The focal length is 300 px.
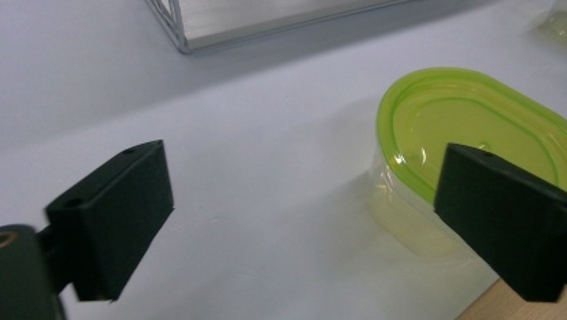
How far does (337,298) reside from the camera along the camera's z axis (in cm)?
15.0

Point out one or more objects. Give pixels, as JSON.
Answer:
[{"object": "round container", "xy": [466, 126]}]

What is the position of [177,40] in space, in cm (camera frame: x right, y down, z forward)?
(-8.6, -9.8, 24.2)

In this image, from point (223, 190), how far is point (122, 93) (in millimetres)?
107

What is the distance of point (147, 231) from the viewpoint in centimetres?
8.1

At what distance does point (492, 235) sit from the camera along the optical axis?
0.245 ft

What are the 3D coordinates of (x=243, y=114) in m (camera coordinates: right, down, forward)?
(-0.029, -0.033, 0.213)

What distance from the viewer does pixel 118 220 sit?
70 mm

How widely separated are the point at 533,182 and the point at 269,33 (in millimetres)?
245

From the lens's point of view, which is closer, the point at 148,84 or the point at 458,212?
the point at 458,212

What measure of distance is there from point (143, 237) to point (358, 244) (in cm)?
12.3

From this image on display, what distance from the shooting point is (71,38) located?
0.774 ft

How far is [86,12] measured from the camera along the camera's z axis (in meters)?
0.26

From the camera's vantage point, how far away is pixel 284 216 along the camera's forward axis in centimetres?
17.2

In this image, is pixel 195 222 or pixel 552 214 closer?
pixel 552 214

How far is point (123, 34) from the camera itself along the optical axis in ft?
0.81

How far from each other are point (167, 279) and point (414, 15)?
34.6cm
